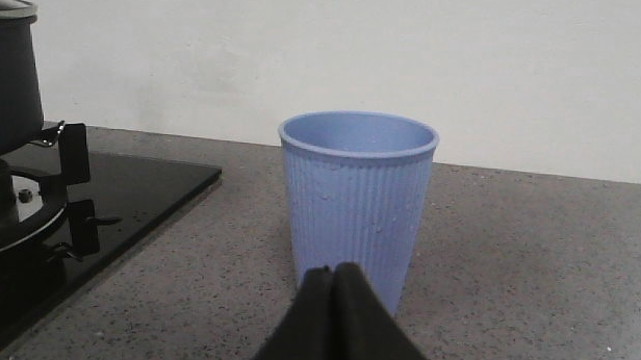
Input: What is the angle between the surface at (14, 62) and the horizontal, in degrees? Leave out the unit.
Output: 87
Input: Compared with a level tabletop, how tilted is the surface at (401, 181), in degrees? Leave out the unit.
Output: 83
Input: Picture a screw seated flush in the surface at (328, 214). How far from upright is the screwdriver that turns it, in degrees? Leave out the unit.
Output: 85
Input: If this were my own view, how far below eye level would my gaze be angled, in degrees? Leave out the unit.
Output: 22
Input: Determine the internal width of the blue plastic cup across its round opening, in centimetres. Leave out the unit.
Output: 7.9
